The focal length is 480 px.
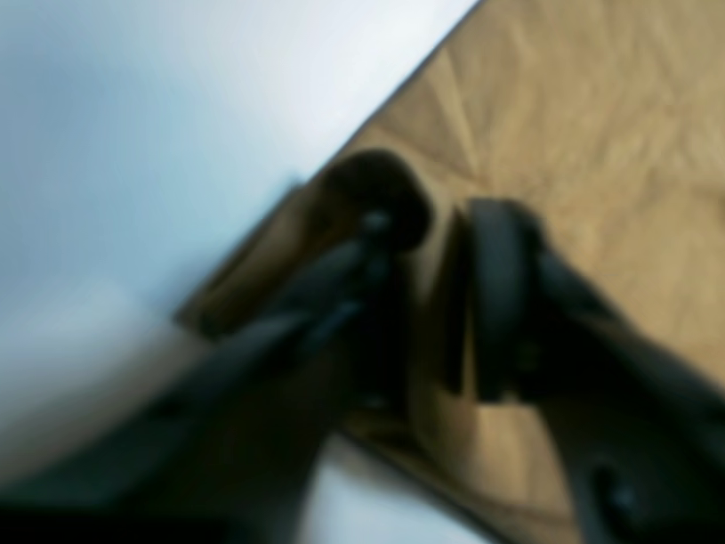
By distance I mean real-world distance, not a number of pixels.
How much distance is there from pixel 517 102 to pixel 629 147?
1.67 inches

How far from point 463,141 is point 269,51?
0.183 feet

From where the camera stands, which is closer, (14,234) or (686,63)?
(14,234)

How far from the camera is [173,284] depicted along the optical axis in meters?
0.12

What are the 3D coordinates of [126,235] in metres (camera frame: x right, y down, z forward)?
(-0.053, -0.008, 0.120)

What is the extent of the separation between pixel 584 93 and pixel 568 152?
0.83 inches

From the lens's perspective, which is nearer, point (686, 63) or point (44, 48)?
point (44, 48)

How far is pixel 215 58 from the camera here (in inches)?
4.75

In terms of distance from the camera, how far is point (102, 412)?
0.12 meters

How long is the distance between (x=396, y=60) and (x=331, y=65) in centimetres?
1.8

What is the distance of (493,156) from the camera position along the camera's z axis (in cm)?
13.4

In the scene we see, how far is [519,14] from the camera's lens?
0.14 meters

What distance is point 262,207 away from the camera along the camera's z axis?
0.416 ft

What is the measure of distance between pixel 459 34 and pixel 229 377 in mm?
115

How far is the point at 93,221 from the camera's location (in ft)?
0.39

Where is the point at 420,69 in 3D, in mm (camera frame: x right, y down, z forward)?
(16, -57, 133)

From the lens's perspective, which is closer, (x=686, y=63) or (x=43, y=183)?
(x=43, y=183)

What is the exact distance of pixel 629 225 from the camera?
0.481 feet

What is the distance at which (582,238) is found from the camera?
0.14 metres

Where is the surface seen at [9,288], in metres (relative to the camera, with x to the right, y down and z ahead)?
(-0.074, 0.003, 0.116)
